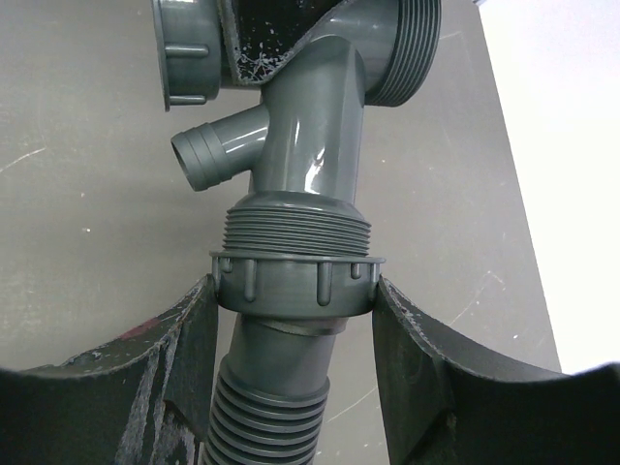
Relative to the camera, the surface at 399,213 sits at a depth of 0.400 m.
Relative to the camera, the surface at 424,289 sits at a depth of 0.397 m.
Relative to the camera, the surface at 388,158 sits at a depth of 0.411 m.
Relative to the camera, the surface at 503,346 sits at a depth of 0.466 m.
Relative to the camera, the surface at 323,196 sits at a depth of 0.135 m.
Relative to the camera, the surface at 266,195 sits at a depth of 0.133 m.
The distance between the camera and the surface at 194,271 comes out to 0.253 m.
